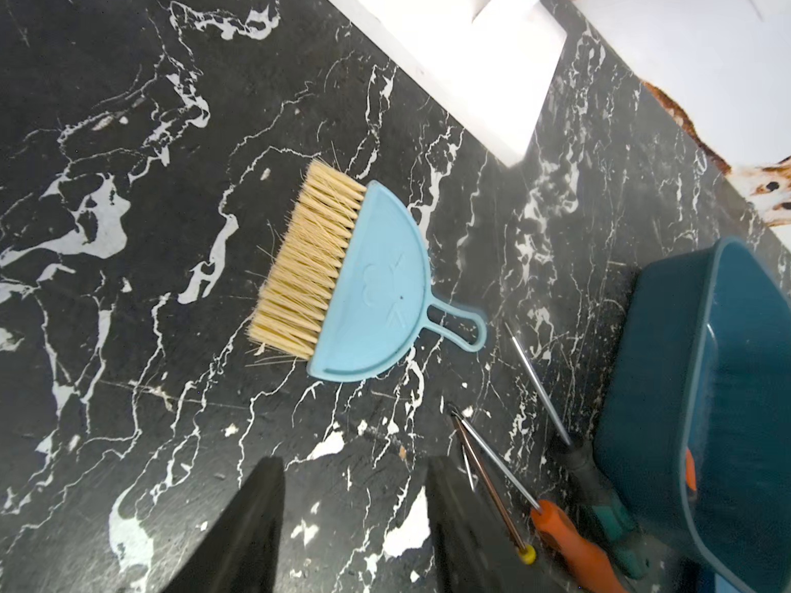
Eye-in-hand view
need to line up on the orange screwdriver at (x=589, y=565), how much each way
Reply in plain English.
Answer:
The lateral and vertical move bringing the gripper in line with the orange screwdriver at (x=589, y=565) is 159 mm right and 181 mm down.
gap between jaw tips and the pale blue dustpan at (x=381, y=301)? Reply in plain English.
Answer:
From the end effector fingertips to the pale blue dustpan at (x=381, y=301) it is 129 mm.
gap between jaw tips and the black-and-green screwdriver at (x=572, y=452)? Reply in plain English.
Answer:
The distance from the fingertips to the black-and-green screwdriver at (x=572, y=452) is 224 mm.
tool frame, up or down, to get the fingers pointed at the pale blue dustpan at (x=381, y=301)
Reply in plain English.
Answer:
To aim directly at the pale blue dustpan at (x=381, y=301), the end effector must shift, in its own frame, down.
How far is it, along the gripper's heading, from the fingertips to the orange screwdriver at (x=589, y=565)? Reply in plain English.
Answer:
To be level with the orange screwdriver at (x=589, y=565), the gripper must still advance 65 mm.
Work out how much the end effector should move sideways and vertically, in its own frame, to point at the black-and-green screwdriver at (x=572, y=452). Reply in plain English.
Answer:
The in-plane displacement from the gripper axis to the black-and-green screwdriver at (x=572, y=452) amounts to 153 mm right and 125 mm down.
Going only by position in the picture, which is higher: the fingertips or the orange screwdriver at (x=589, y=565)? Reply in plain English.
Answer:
In the picture, the fingertips appear higher than the orange screwdriver at (x=589, y=565).
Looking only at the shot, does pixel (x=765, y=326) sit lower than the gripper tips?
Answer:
No.
